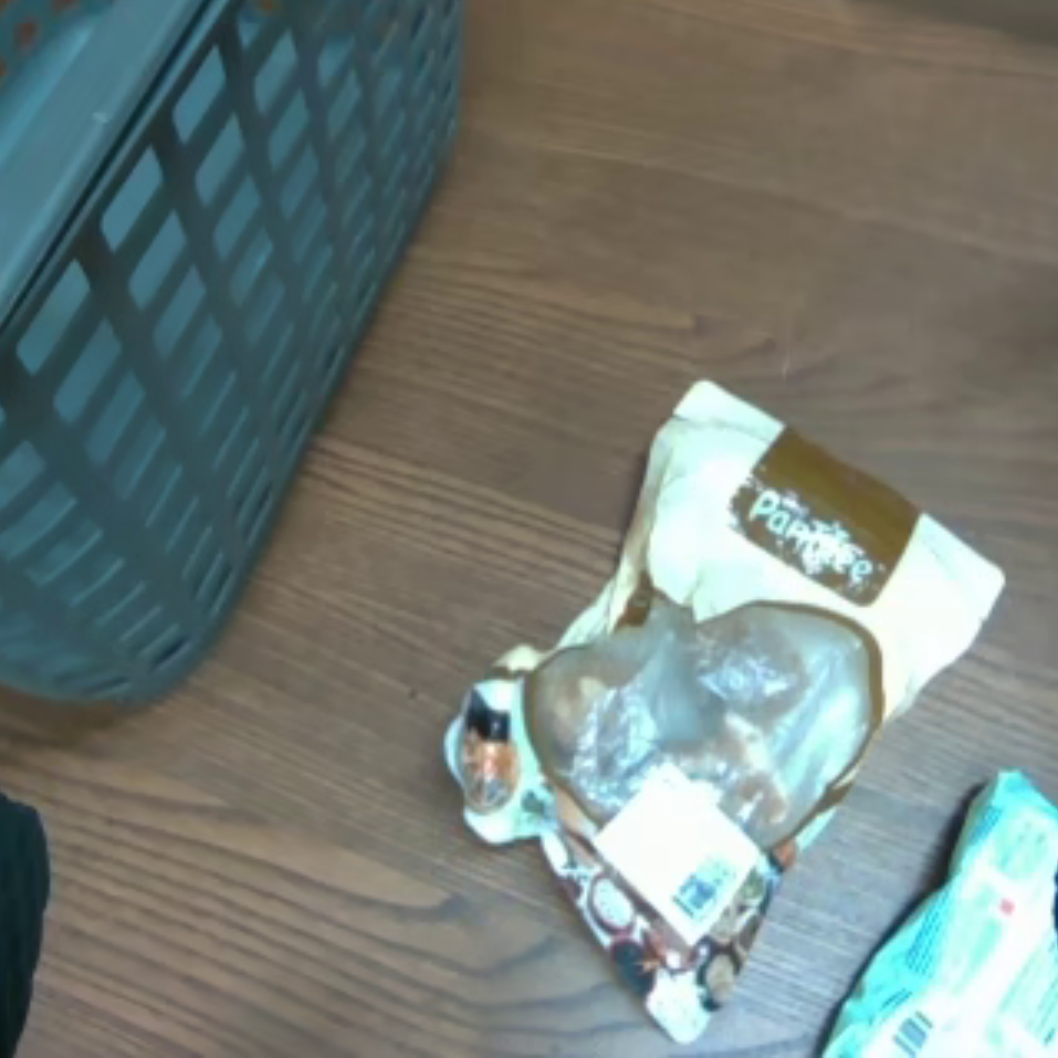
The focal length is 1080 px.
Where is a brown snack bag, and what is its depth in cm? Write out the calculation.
Pixel: (658, 744)
Edge pixels: (578, 616), (836, 803)
Apparent size = √((836 − 578)² + (803 − 616)²) = 319 px
True size ≈ 12.2 cm
Depth = focal length × true size / apparent size = 1080 × 12.2 / 319 = 41.3 cm
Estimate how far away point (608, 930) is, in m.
0.373
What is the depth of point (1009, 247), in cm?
54.0
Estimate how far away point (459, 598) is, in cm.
45.5
